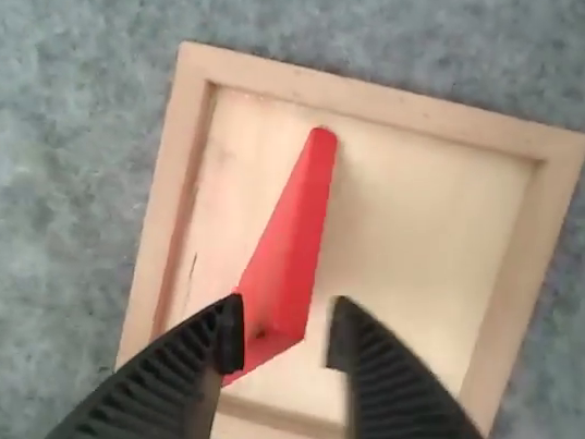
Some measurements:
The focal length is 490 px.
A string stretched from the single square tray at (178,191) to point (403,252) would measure 2.9 inches.
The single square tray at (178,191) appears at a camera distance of 6.0 inches.
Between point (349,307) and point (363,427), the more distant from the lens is point (349,307).
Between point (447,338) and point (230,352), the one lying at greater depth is point (447,338).
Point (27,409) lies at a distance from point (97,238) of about 2.8 inches.
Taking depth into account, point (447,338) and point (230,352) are 3.2 inches apart.
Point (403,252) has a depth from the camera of 6.1 inches.
